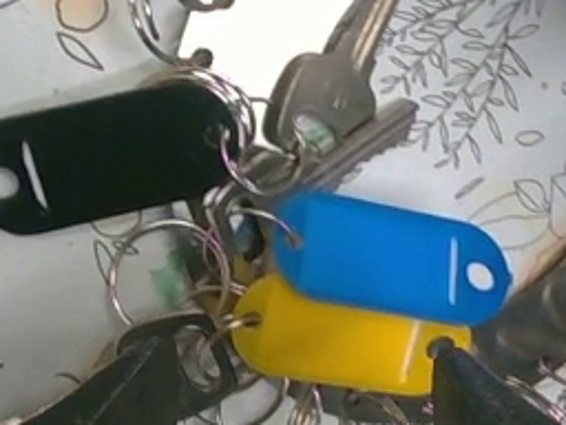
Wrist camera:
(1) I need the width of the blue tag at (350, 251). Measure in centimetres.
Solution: 2.0 cm
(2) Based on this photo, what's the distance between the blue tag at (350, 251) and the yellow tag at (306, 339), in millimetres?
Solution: 20 mm
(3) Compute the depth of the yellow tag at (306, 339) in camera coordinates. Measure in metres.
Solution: 0.172 m
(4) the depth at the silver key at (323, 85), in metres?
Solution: 0.171 m
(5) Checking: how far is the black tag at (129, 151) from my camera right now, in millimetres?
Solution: 154 mm
